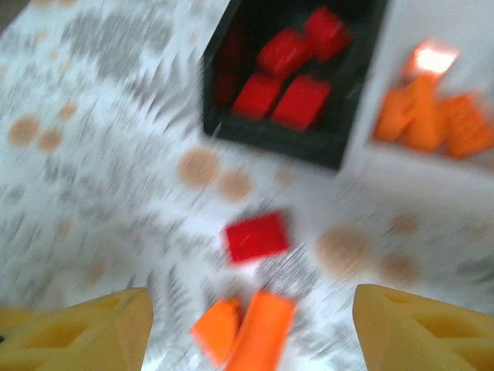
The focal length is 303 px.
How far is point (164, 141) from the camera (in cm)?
29.9
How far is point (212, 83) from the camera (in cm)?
23.4
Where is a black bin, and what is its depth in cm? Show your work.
Position in the image: (270, 139)
Edges: (208, 43), (363, 86)
Size in the image = √((363 - 208)² + (86 - 43)²) = 161 px
Real size ≈ 11.8 cm
Distance = focal length · real size / size in the image = 303 · 11.8 / 161 = 22.2 cm
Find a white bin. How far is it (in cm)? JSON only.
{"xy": [467, 27], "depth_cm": 28.3}
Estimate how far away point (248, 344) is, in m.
0.206
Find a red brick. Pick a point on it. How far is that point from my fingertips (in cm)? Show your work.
Where the fingertips would meet: pixel (253, 300), depth ≈ 9.3 cm
Red brick: pixel (256, 237), depth ≈ 23.2 cm
Ahead = object depth - fingertip depth = 23.2 - 9.3 = 13.9 cm
Right of the fingertips ≈ 0.4 cm
Down from the fingertips ≈ 0.4 cm
Straight-line distance = √(ahead² + right² + down²) = √(13.9² + 0.4² + 0.4²) = 13.9 cm
